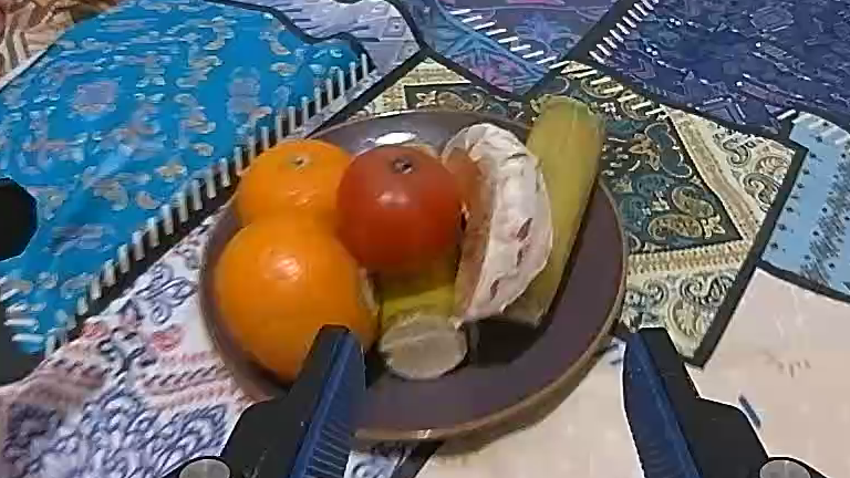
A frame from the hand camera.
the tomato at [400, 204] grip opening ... 4.6 centimetres
